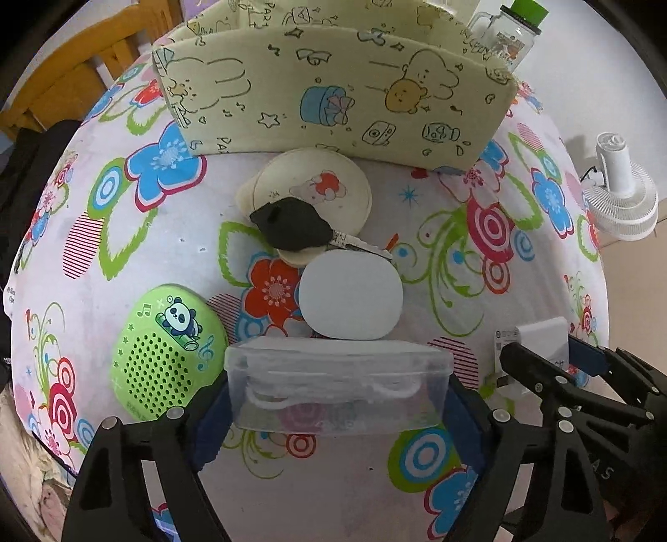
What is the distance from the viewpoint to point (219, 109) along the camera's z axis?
107 mm

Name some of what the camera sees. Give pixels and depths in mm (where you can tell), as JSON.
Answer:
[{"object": "white oval case", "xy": [352, 296], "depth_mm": 129}, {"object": "white fan", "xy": [621, 192]}, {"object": "black-headed key", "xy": [291, 225], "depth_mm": 133}, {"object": "clear plastic case", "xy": [337, 385]}, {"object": "cream round compact", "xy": [313, 187], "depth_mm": 145}, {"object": "green lid", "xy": [531, 11]}]

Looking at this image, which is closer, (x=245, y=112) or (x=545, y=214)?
(x=245, y=112)

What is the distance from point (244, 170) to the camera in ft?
0.50

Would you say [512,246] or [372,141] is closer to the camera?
[372,141]

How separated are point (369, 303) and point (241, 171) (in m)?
0.12

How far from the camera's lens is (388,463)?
0.13 meters

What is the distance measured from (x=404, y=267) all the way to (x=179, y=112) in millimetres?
170

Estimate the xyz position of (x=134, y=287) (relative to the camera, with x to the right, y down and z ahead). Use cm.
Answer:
(-13.1, -0.3, 12.9)

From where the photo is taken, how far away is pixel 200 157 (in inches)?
5.90

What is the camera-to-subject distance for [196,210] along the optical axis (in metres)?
0.14

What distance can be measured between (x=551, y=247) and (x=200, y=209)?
11.65 inches

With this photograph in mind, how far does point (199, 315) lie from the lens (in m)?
0.12

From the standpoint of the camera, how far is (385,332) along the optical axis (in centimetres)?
12.8

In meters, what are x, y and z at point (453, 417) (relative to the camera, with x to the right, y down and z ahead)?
(0.044, 0.047, 0.081)

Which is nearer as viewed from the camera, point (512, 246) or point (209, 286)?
point (209, 286)

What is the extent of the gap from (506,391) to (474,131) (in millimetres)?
167

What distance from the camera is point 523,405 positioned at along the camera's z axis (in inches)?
5.76
